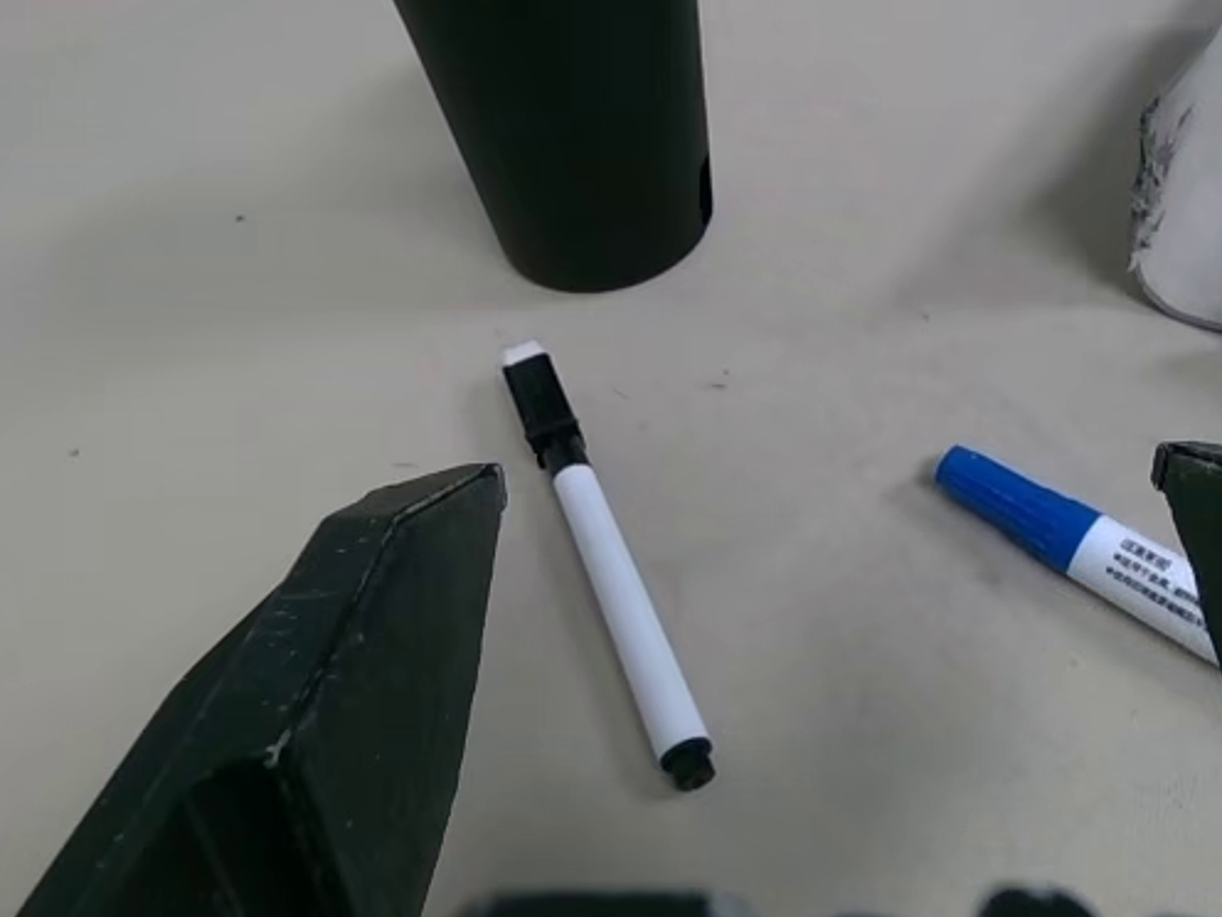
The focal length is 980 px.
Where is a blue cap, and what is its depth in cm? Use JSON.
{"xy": [1048, 523], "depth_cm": 16.2}
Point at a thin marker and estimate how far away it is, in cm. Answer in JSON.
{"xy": [681, 745], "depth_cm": 14.4}
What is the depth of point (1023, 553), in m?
0.168
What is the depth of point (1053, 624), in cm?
15.9
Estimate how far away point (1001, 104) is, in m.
0.257
